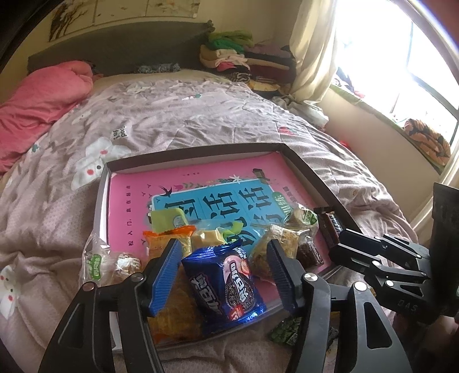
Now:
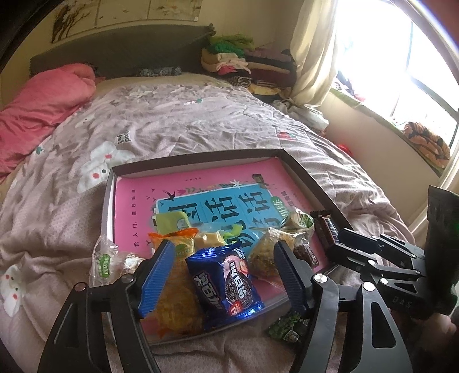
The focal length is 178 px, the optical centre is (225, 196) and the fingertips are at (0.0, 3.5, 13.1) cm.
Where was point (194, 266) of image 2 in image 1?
[192, 268]
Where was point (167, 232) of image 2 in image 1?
[163, 230]
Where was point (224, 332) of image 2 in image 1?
[224, 337]
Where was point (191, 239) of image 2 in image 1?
[188, 238]
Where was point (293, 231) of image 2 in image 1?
[296, 229]
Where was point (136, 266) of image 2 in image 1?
[130, 267]
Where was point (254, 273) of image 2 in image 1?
[256, 273]
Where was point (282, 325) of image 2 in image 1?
[286, 328]
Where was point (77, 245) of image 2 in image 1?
[69, 244]
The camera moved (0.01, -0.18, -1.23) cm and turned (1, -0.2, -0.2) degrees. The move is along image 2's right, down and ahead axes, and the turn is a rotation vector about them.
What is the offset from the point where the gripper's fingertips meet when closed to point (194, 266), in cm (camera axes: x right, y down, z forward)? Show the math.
Same point in image 1: (192, 268)
Lens distortion: small
Without the rotation = (192, 268) rotated by (-1, 0.2, 0.2) degrees = (192, 271)
Disparity in y = 271 - 266 = 5 px, too small to triangulate
Depth by eye: about 12.7 cm
Right of the camera: about -2.4 cm
Down from the camera: about 5.4 cm
From the fingertips = (right, down, depth) - fingertips = (-2.4, 5.4, 12.7) - (0.0, 3.5, 13.1) = (-2.4, 1.9, -0.4) cm
If I closed now, would that point be between the fingertips? maybe
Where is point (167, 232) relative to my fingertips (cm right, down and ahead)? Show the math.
Same point in image 1: (163, 230)
Lens distortion: small
Without the rotation = (163, 230) rotated by (-1, 0.2, 0.2) degrees = (163, 233)
Disparity in x = 163 - 167 = -4 px, too small to triangulate
Depth by eye: about 16.7 cm
Right of the camera: about -5.8 cm
Down from the camera: about 3.6 cm
From the fingertips = (right, down, depth) - fingertips = (-5.8, 3.6, 16.7) - (0.0, 3.5, 13.1) = (-5.8, 0.1, 3.6) cm
If I closed now, would that point be between the fingertips? no
